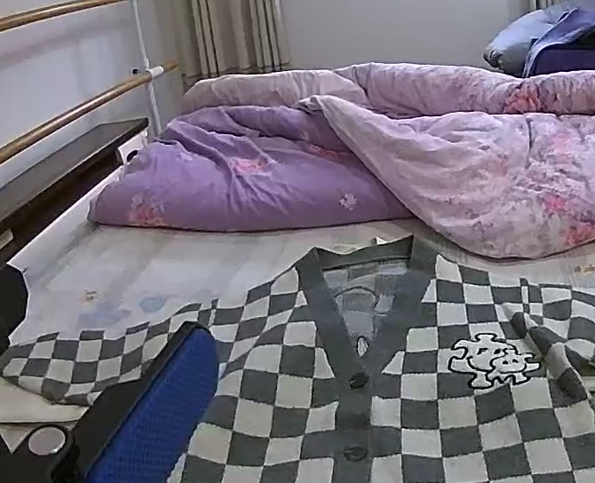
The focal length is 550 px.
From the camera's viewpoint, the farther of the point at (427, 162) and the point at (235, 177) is the point at (235, 177).
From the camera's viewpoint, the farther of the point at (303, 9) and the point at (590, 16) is the point at (303, 9).
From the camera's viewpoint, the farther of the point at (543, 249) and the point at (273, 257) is the point at (273, 257).
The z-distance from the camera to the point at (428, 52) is 3.22 m.
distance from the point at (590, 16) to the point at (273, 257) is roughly 1.95 m
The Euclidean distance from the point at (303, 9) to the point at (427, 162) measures 2.59 m.
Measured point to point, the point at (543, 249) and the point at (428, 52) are 2.62 m apart.
